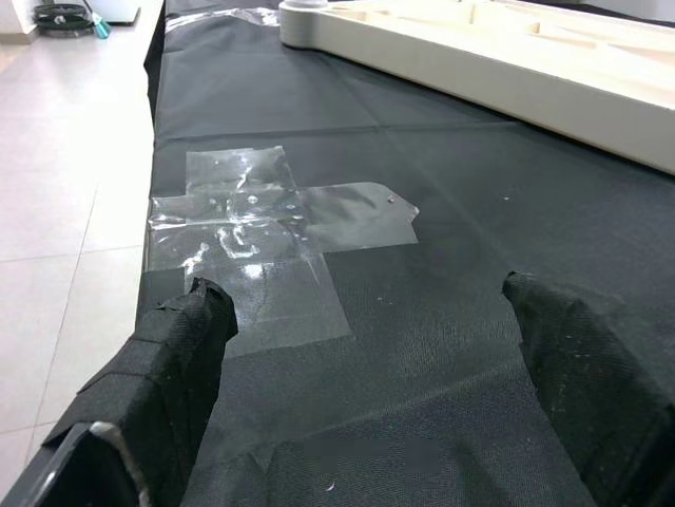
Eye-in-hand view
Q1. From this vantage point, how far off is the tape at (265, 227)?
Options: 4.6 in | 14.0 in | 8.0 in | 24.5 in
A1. 8.0 in

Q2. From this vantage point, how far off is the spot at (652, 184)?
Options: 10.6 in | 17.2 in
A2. 10.6 in

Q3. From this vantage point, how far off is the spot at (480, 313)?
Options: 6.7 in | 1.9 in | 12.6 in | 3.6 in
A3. 6.7 in

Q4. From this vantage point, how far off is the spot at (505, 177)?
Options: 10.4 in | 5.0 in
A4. 10.4 in

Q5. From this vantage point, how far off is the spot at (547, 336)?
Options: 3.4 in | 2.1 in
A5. 3.4 in

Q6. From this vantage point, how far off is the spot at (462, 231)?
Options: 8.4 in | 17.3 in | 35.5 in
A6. 8.4 in

